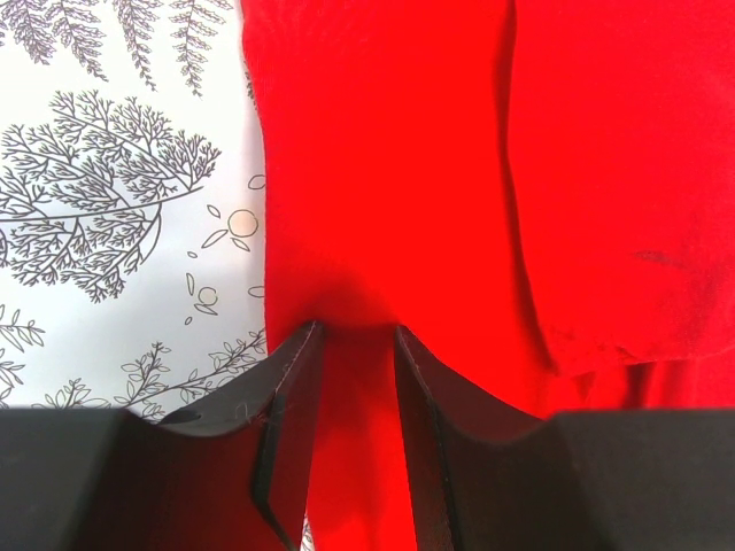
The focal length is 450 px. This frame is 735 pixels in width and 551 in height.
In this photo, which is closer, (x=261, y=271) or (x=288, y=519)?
(x=288, y=519)

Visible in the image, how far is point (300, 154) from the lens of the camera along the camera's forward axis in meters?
0.14

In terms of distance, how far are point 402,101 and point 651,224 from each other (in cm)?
9.6

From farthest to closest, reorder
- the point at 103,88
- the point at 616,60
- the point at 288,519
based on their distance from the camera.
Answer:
the point at 616,60 → the point at 103,88 → the point at 288,519

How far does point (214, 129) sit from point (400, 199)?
0.06 meters

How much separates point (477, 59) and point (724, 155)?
96 millimetres

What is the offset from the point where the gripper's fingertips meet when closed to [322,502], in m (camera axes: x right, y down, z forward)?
(-0.011, 0.058, 0.004)

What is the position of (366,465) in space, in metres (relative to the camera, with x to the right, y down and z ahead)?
(0.003, 0.064, 0.154)

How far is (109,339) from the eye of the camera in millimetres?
137

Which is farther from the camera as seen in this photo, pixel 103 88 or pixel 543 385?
pixel 543 385

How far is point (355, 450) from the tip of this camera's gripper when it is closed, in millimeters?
40

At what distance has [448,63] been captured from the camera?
0.14 meters

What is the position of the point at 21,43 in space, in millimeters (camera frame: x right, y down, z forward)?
(-91, -64, 120)

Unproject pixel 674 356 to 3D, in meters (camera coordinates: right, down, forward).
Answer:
(0.113, 0.027, 0.159)

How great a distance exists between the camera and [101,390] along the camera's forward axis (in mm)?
138

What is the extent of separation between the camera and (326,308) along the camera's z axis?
143 mm

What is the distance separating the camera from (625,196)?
0.15m

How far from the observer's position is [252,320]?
0.15 metres

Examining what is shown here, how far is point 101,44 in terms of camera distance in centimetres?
12.4

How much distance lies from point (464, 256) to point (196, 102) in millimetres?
96

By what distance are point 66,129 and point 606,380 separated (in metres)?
0.20

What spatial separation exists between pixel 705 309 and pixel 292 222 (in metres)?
0.15

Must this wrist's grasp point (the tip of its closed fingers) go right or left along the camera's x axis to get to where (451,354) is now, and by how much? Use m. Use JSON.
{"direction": "right", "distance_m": 0.033}

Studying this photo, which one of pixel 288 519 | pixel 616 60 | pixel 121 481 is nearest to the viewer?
pixel 121 481

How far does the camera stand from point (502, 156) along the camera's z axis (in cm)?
14.8

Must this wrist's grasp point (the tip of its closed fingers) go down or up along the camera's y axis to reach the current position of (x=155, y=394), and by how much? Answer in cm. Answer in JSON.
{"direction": "down", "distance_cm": 1.9}

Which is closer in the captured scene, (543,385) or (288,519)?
(288,519)
